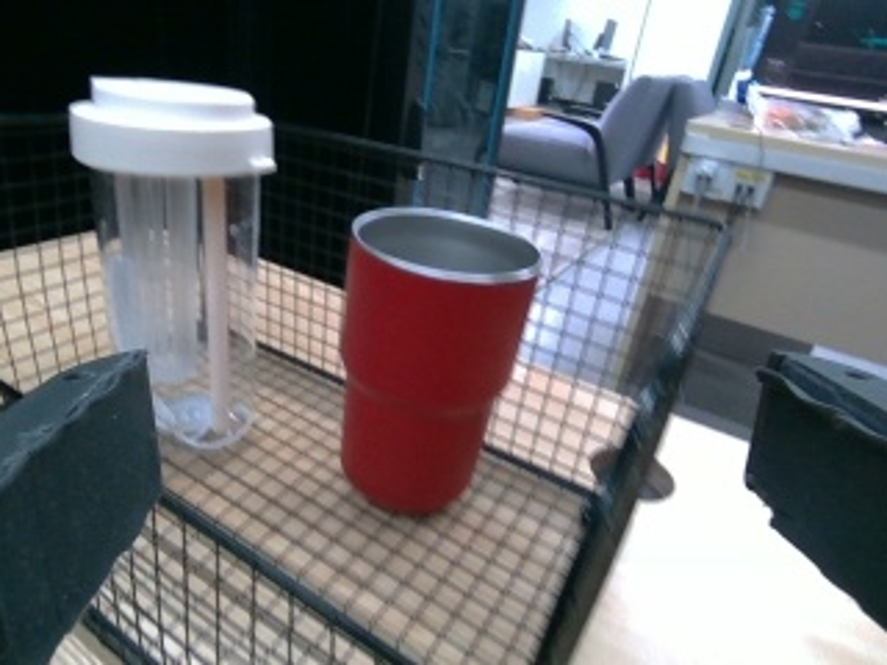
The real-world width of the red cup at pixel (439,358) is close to 8 cm.
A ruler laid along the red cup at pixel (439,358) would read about 15 cm.
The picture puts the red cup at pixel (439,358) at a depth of 24 cm.
